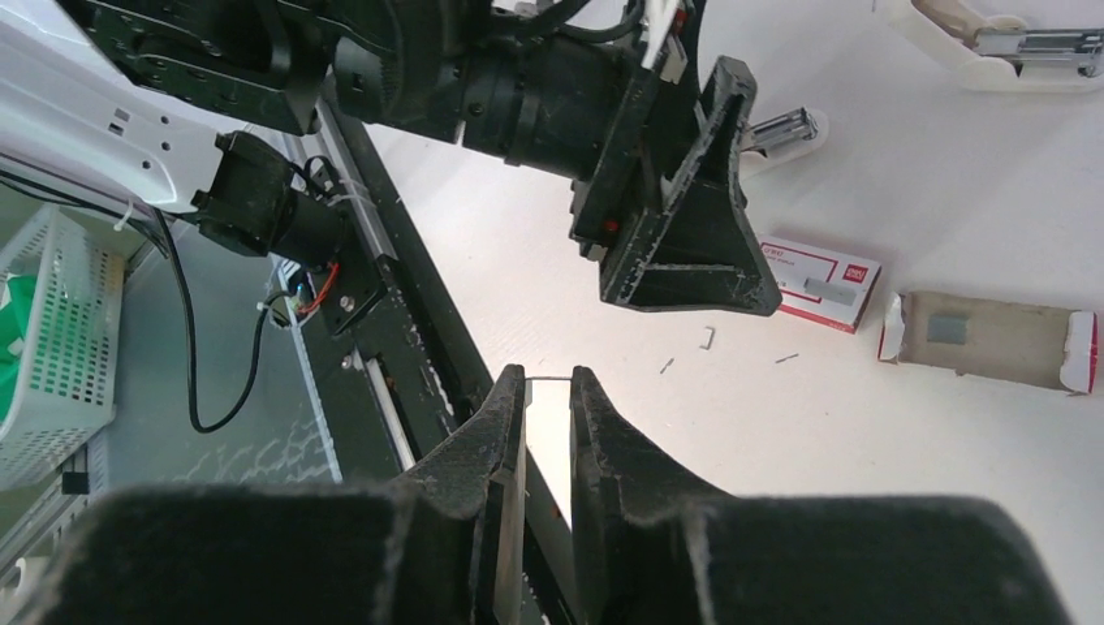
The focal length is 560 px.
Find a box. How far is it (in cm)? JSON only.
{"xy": [826, 279], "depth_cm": 29.7}
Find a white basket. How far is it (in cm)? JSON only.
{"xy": [63, 402], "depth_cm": 62.7}
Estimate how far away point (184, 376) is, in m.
0.628
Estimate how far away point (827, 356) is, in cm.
30.1
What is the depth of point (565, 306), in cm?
39.7
